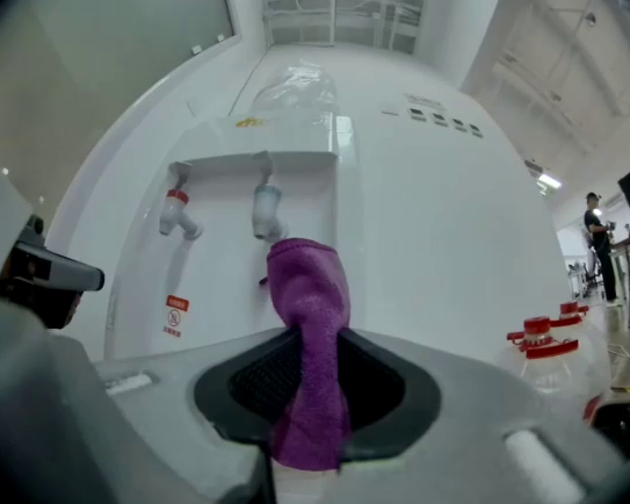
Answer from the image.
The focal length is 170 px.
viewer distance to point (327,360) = 9.4 cm
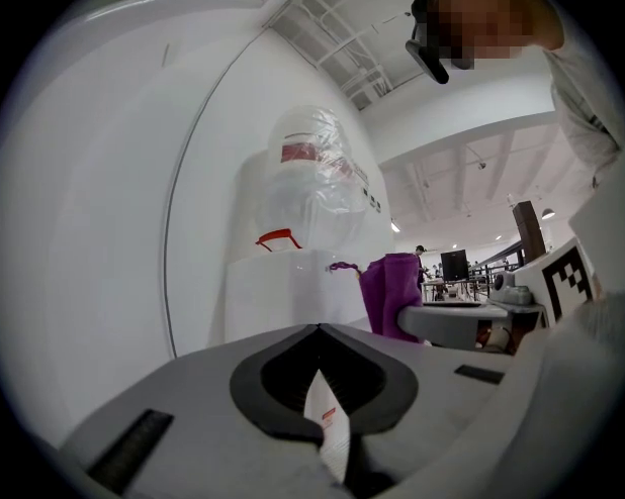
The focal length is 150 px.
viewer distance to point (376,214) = 119.4 cm
